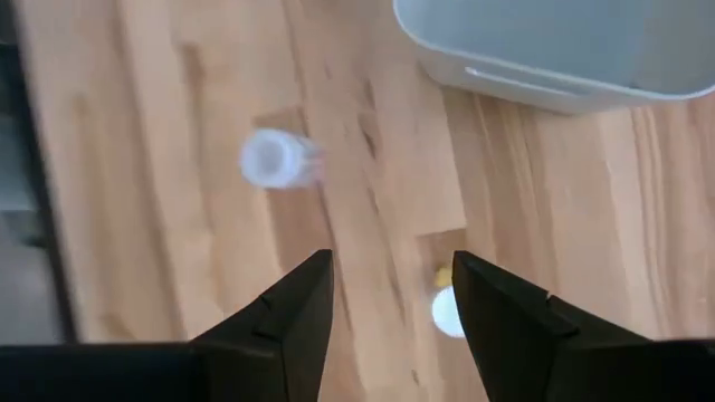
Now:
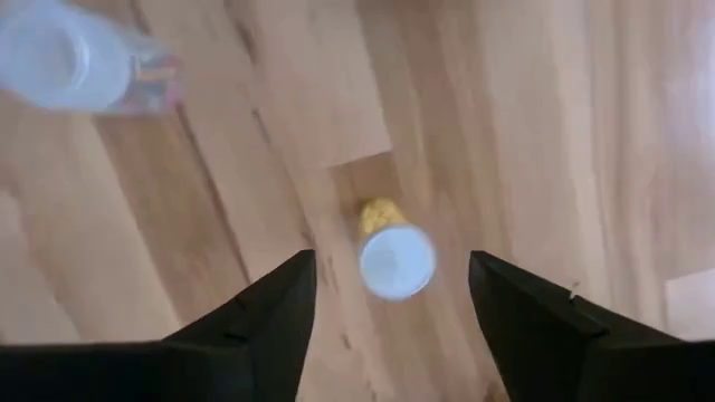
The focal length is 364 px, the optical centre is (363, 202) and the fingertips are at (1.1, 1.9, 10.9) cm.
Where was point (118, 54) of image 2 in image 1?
[297, 153]
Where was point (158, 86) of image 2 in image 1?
[309, 170]
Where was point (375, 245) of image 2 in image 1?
[444, 297]
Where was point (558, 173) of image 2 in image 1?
[609, 257]
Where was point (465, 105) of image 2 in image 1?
[527, 198]
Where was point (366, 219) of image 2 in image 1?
[440, 276]
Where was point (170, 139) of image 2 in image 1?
[308, 203]
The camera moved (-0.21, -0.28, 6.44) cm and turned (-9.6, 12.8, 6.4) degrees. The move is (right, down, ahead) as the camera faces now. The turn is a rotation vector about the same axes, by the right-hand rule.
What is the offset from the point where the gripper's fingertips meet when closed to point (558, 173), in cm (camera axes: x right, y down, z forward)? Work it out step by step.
In image 1: (609, 257)
Lens distortion: small
Without the rotation = (609, 257) rotated by (9.6, -12.8, -6.4) degrees = (504, 173)
Shift in x = 504 − 558 = -54 px
Pixels from centre = 504 − 363 = 141 px
Depth = (focal length × move right − pixels from centre × move ahead) / shift = (364 × (-0.21) − 141 × 6.44) / (-54) = (-76.44 − 908.04) / (-54) = -984.48 / (-54) = 18.2 cm
Right of the camera = (x − centre x) × depth / focal length = (558 − 363) × 18.2 / 364 = 9.8 cm
Down from the camera = (y − centre y) × depth / focal length = (173 − 202) × 18.2 / 364 = -1.4 cm
From the fingertips = (right, down, depth) − fingertips = (9.8, -1.4, 18.2) − (1.1, 1.9, 10.9) = (8.7, -3.3, 7.3) cm
Would the fingertips close on that exact spot? no
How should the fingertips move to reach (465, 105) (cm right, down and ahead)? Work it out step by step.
In image 1: (527, 198)
Lens distortion: small
Without the rotation = (527, 198) rotated by (9.6, -12.8, -6.4) degrees = (434, 126)
Shift in x = 434 − 465 = -31 px
Pixels from centre = 434 − 363 = 71 px
Depth = (focal length × move right − pixels from centre × move ahead) / shift = (364 × (-0.21) − 71 × 6.44) / (-31) = (-76.44 − 457.24) / (-31) = -533.68 / (-31) = 17.2 cm
Right of the camera = (x − centre x) × depth / focal length = (465 − 363) × 17.2 / 364 = 4.8 cm
Down from the camera = (y − centre y) × depth / focal length = (105 − 202) × 17.2 / 364 = -4.6 cm
From the fingertips = (right, down, depth) − fingertips = (4.8, -4.6, 17.2) − (1.1, 1.9, 10.9) = (3.7, -6.5, 6.3) cm
Would the fingertips close on that exact spot? no
